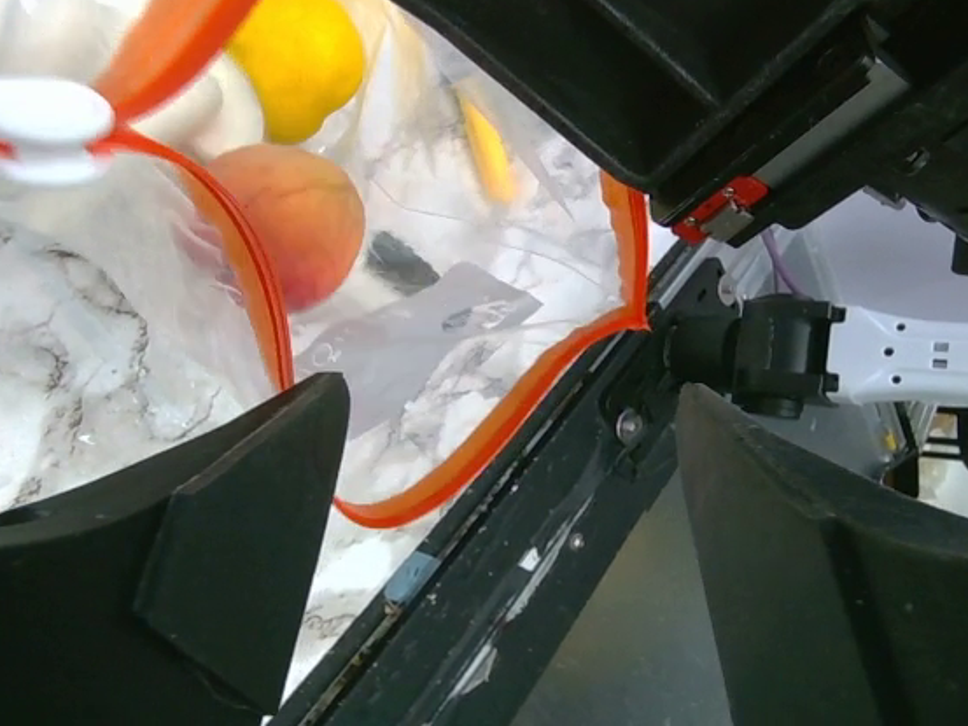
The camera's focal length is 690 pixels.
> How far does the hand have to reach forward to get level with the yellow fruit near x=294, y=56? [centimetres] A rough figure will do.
20cm in the pointing direction.
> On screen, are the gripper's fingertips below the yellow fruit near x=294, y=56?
Yes.
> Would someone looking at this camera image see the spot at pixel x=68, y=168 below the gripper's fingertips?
No.
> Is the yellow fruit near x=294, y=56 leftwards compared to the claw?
yes
